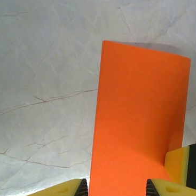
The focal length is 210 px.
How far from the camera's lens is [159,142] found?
190mm

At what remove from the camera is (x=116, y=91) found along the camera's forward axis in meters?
0.169

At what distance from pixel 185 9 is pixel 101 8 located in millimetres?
100

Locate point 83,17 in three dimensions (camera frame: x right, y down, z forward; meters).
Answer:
(-0.010, -0.056, 0.151)

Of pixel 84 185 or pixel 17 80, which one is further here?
pixel 17 80

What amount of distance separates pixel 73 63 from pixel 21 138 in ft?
0.196

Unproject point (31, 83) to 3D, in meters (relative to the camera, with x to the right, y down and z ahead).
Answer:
(-0.042, -0.009, 0.136)

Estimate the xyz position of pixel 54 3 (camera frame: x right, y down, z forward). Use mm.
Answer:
(-28, -60, 140)

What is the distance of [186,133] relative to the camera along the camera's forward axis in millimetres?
220

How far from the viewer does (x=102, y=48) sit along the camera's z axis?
160 mm

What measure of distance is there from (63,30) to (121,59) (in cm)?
5.1

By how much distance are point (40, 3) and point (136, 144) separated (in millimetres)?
128

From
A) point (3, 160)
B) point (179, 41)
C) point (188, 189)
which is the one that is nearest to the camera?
point (188, 189)

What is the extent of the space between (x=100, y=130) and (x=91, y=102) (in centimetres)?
2.3

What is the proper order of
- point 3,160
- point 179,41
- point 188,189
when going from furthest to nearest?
1. point 179,41
2. point 3,160
3. point 188,189

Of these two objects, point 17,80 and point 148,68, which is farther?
point 148,68

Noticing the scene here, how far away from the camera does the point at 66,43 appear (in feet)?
0.479

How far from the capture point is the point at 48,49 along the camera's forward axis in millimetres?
140

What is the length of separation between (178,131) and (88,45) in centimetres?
12.1

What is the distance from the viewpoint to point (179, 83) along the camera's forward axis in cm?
20.3

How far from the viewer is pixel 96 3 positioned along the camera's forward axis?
0.511 ft

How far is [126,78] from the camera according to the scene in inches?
6.81

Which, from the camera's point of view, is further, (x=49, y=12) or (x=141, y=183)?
(x=141, y=183)
